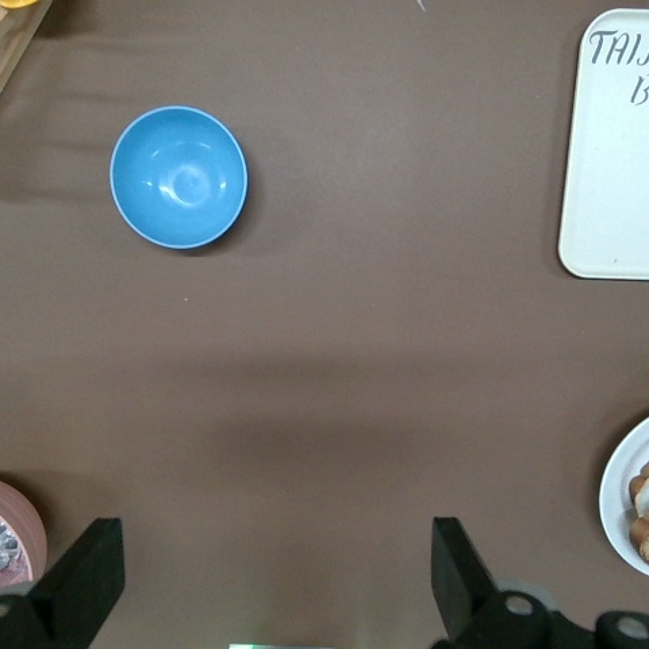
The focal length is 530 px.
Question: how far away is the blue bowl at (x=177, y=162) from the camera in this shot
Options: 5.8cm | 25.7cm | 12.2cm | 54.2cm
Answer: 54.2cm

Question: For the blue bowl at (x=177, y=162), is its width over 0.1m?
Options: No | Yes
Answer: Yes

